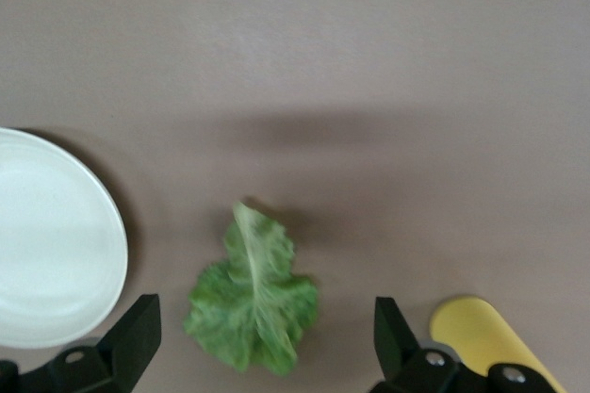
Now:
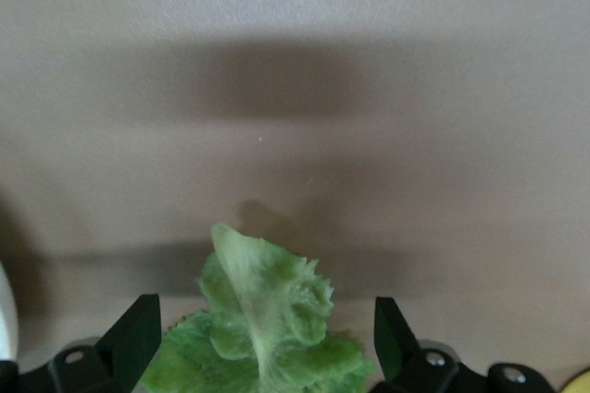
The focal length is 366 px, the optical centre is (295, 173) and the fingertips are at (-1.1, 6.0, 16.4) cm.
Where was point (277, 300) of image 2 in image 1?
[263, 245]
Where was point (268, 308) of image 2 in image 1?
[258, 249]
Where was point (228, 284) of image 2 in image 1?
[239, 237]
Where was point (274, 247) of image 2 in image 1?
[263, 216]
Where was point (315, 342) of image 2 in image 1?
[284, 274]
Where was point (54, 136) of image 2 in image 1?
[154, 161]
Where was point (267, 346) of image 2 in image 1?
[258, 273]
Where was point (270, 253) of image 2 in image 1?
[260, 218]
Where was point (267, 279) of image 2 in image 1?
[258, 231]
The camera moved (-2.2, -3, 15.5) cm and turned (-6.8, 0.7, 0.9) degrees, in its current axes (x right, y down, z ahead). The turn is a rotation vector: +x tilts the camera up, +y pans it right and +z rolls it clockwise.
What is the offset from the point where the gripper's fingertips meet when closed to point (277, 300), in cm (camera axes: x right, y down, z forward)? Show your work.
In image 1: (263, 245)
Lens distortion: small
Corrected for the turn = (263, 245) rotated by (6.8, -0.7, -0.9) degrees = (260, 201)
Shift in y = 201 − 300 = -99 px
Pixels from centre = 201 − 173 = 28 px
Depth = (focal length × move down − pixels from centre × move ahead) ÷ shift = (366 × (-3) − 28 × 15.5) ÷ (-99) = (-1098 − 434) ÷ (-99) = -1532 ÷ (-99) = 15.5 cm
Right of the camera = (x − centre x) × depth ÷ focal length = (277 − 295) × 15.5 ÷ 366 = -0.8 cm
Down from the camera = (y − centre y) × depth ÷ focal length = (300 − 173) × 15.5 ÷ 366 = 5.4 cm
From the fingertips = (right, down, depth) − fingertips = (-0.8, 5.4, 15.5) − (-1.1, 6.0, 16.4) = (0.3, -0.6, -0.9) cm
Between the fingers? yes
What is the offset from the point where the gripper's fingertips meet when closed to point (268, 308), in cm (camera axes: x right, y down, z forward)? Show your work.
In image 1: (258, 249)
Lens distortion: small
Corrected for the turn = (258, 249) rotated by (6.8, -0.7, -0.9) degrees = (255, 205)
Shift in y = 205 − 308 = -103 px
Pixels from centre = 205 − 173 = 32 px
Depth = (focal length × move down − pixels from centre × move ahead) ÷ shift = (366 × (-3) − 32 × 15.5) ÷ (-103) = (-1098 − 496) ÷ (-103) = -1594 ÷ (-103) = 15.5 cm
Right of the camera = (x − centre x) × depth ÷ focal length = (268 − 295) × 15.5 ÷ 366 = -1.1 cm
Down from the camera = (y − centre y) × depth ÷ focal length = (308 − 173) × 15.5 ÷ 366 = 5.7 cm
From the fingertips = (right, down, depth) − fingertips = (-1.1, 5.7, 15.5) − (-1.1, 6.0, 16.4) = (0.0, -0.3, -0.9) cm
Between the fingers? yes
